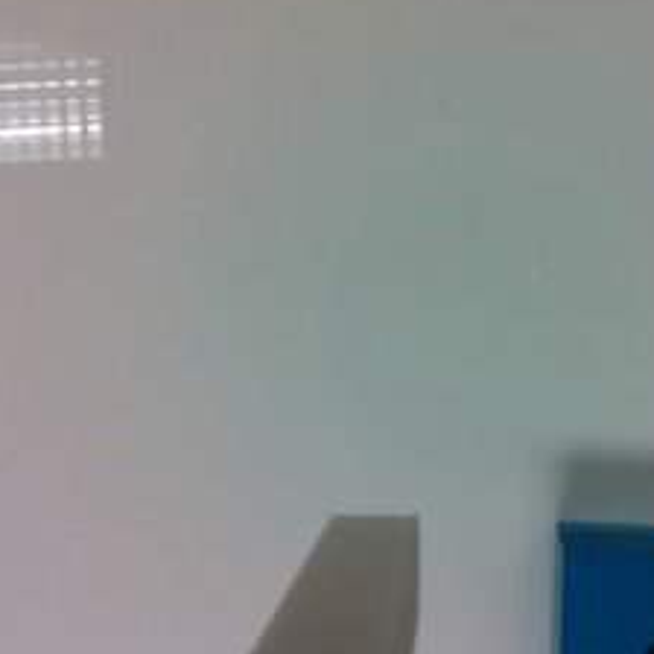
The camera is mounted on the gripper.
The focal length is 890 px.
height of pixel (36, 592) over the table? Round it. 0 cm.
